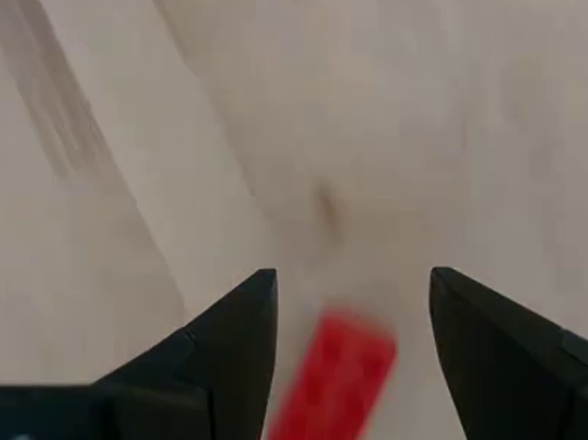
Q1. Estimate the camera's range to point (475, 391). Tell me briefly.
A1. Close to 83 millimeters.

Q2. What is the direct line distance between point (334, 379) and the red block near (331, 388)? Tell me briefly.
A2. Around 4 millimeters.

Q3. Is the red block near (331, 388) less than 86 millimeters from the camera? Write 1 for yes and 0 for no.
A3. 0

Q4. Please give distance of point (398, 211) from point (535, 191). Tell me briefly.
A4. Best guess: 52 millimeters.

Q5. What is the Euclidean distance between point (475, 391) and point (530, 225)? Tell me briefly.
A5. Just about 117 millimeters.

Q6. What's the straight distance from point (280, 235) over to point (32, 254)? Tell me briefly.
A6. Looks like 105 millimeters.

